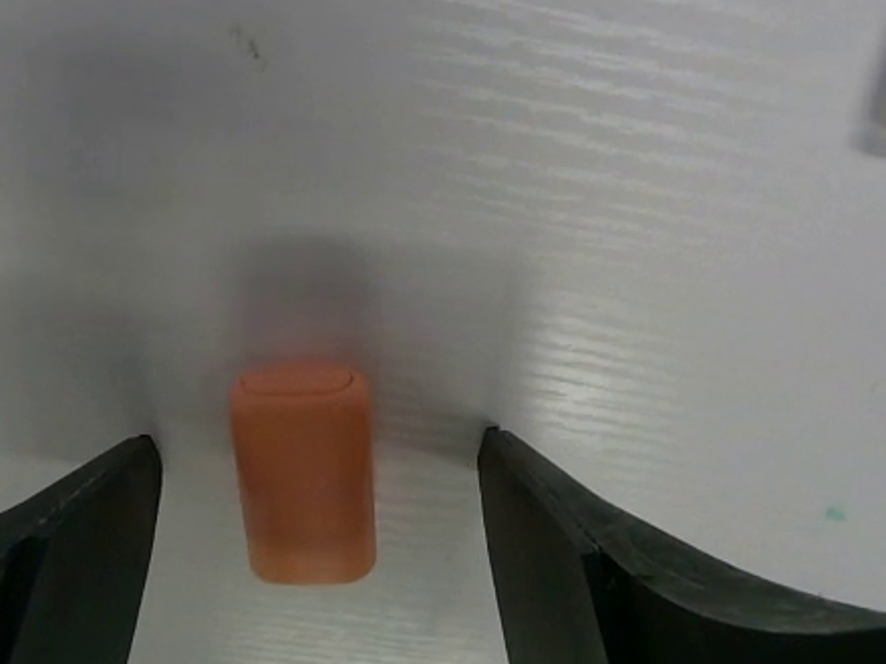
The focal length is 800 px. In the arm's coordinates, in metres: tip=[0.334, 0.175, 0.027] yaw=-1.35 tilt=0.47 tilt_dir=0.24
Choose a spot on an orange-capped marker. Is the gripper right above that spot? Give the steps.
Orange-capped marker: at (299, 413)
Spot straight below the gripper: (318, 450)
Error right in the picture ≈ -0.003 m
Error up in the picture ≈ 0.011 m
Picture right, in the arm's axes = (cos(yaw), sin(yaw)) = (cos(-1.35), sin(-1.35)) = (0.219, -0.976)
Picture up, in the arm's axes = (-sin(yaw), cos(yaw)) = (0.976, 0.219)
Move = error right × picture right + error up × picture up = -0.003 × (0.219, -0.976) + 0.011 × (0.976, 0.219) = (0.010, 0.005) m
Goal = tip + move = (0.334, 0.175) + (0.010, 0.005) = (0.344, 0.180) m
Length of the move = √(0.010² + 0.005²) = 0.011 m
Lined up (within 0.02 m)? 0.011 < 0.02, so yes
